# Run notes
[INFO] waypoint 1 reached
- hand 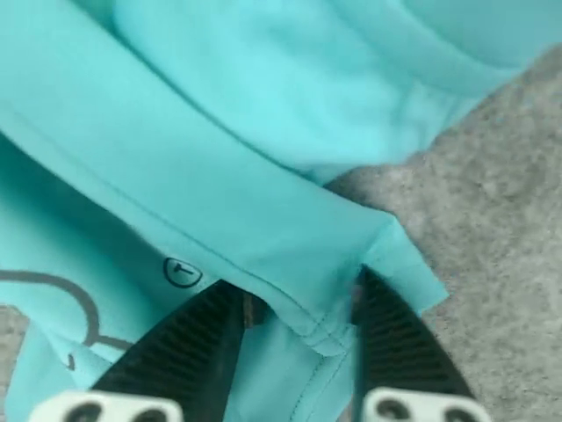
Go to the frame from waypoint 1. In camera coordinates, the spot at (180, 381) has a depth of 0.084 metres.
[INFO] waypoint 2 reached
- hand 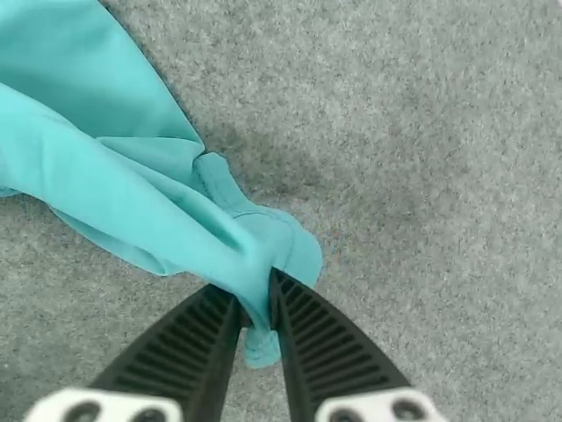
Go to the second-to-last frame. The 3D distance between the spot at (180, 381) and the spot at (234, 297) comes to 0.032 metres.
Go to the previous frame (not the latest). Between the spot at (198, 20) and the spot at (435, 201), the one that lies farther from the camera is the spot at (435, 201).
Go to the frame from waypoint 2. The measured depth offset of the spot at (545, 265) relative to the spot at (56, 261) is 0.125 metres.
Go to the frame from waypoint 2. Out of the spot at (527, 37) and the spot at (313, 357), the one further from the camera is the spot at (527, 37).
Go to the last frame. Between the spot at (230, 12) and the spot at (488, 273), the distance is 0.294 metres.
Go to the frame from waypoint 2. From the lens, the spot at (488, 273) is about 0.349 metres away.
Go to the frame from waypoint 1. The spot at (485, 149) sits 0.110 metres from the camera.
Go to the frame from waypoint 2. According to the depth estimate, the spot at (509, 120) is 0.324 metres from the camera.
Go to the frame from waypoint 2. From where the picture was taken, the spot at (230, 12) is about 0.245 metres away.
